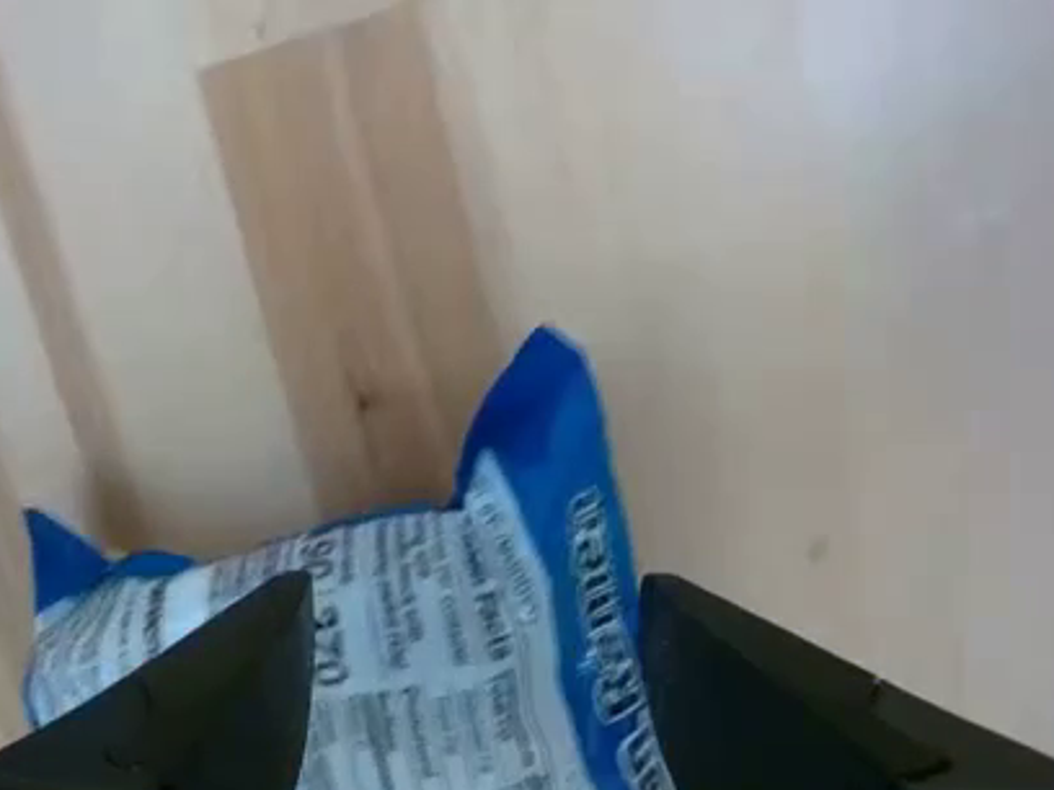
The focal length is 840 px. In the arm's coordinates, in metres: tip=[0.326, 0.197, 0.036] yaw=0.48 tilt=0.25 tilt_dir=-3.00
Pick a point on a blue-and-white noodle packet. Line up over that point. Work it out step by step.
Blue-and-white noodle packet: pixel (453, 747)
Spot straight below the gripper: (493, 591)
Offset right in the picture ≈ -0.004 m
Offset up in the picture ≈ -0.024 m
Picture right, in the arm's axes = (cos(yaw), sin(yaw)) = (cos(0.48), sin(0.48)) = (0.887, 0.462)
Picture up, in the arm's axes = (-sin(yaw), cos(yaw)) = (-0.462, 0.887)
Move = offset right × picture right + offset up × picture up = -0.004 × (0.887, 0.462) + (-0.024) × (-0.462, 0.887) = (0.008, -0.023) m
Goal = tip + move = (0.326, 0.197) + (0.008, -0.023) = (0.334, 0.174) m
Length of the move = √(0.008² + (-0.023)²) = 0.024 m
Lined up already (within 0.02 m)? 0.024 ≥ 0.02, so no
